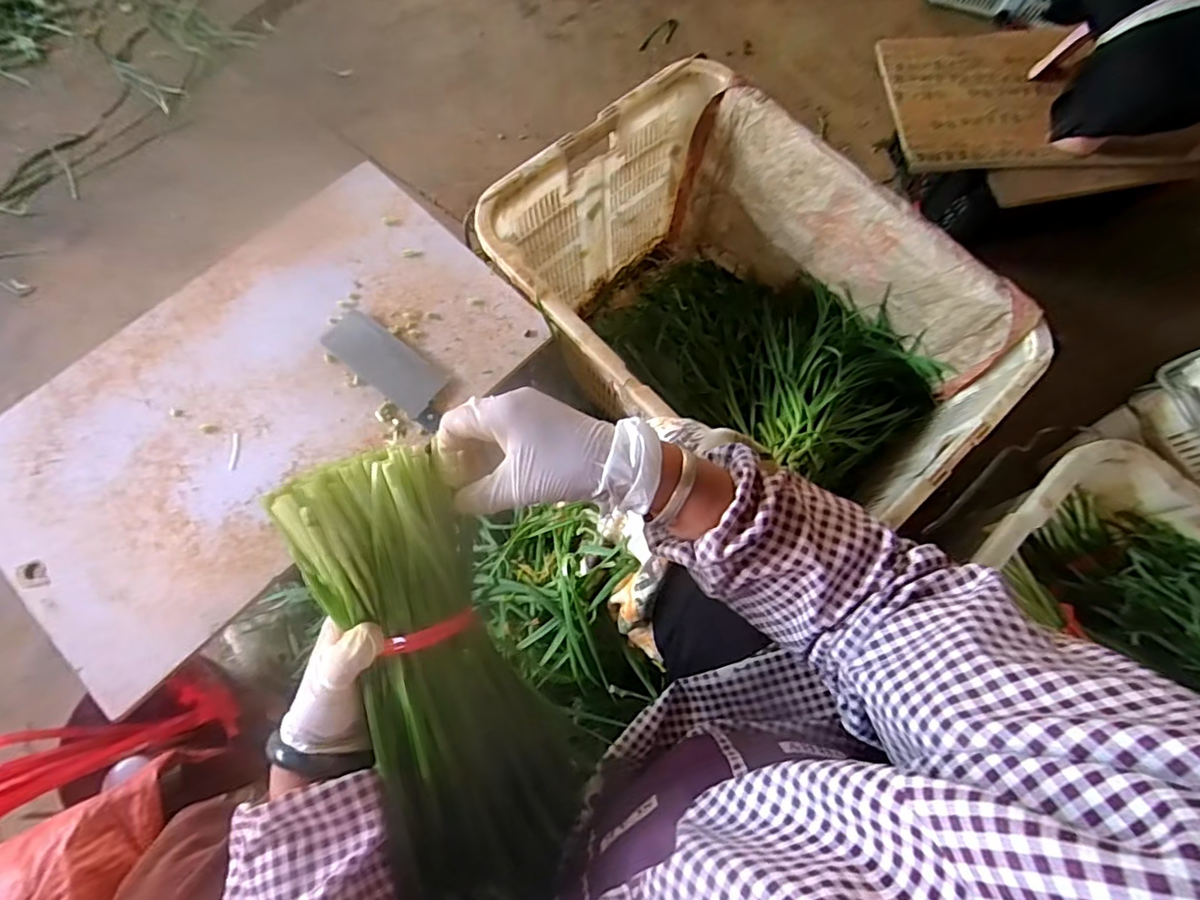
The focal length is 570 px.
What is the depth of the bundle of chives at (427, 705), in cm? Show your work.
Endpoints: (361, 454), (513, 899)
True size: about 32.0 cm
Size in pixels = sqrt((513 - 361)^2 + (899 - 454)^2) = 470 px
Depth = focal length * true size / size in pixels = 570 * 32.0 / 470 = 38.8 cm
